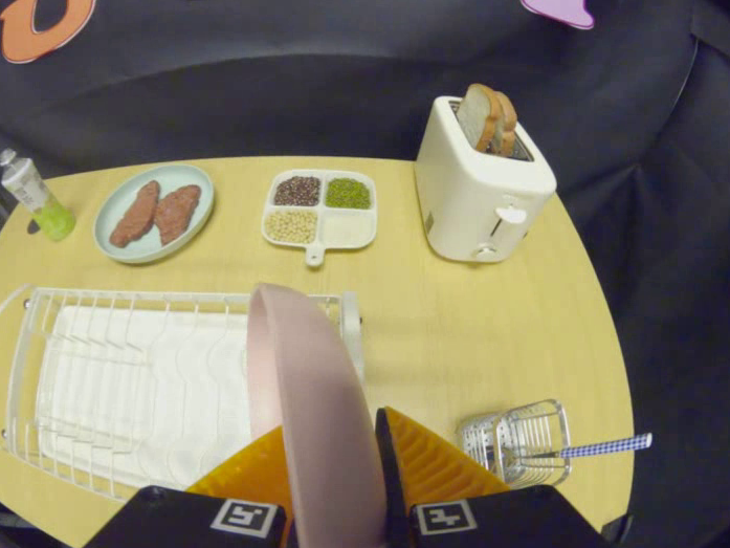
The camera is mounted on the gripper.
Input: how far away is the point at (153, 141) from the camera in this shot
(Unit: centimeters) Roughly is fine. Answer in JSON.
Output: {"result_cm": 55}
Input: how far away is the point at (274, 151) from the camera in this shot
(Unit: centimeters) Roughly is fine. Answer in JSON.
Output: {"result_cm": 64}
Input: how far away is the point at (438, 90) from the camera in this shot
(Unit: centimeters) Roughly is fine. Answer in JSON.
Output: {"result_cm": 54}
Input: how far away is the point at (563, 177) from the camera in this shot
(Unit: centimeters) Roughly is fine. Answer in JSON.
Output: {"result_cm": 74}
